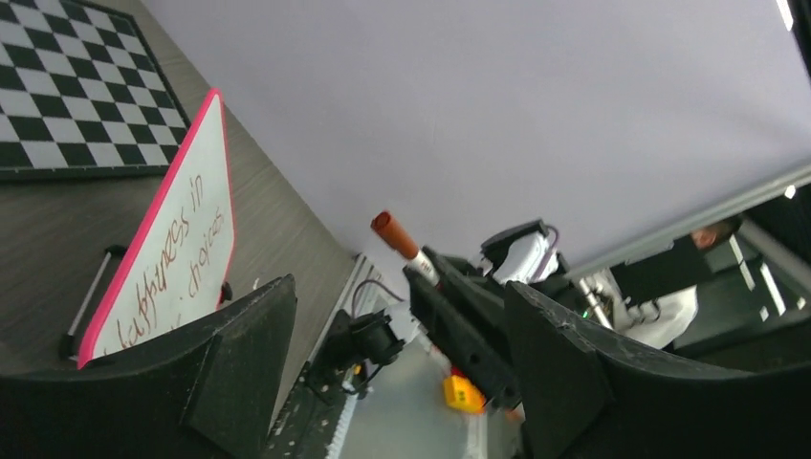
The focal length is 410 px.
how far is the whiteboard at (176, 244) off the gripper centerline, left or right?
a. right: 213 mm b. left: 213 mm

b

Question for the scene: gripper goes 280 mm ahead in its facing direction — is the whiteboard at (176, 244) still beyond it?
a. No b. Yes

a

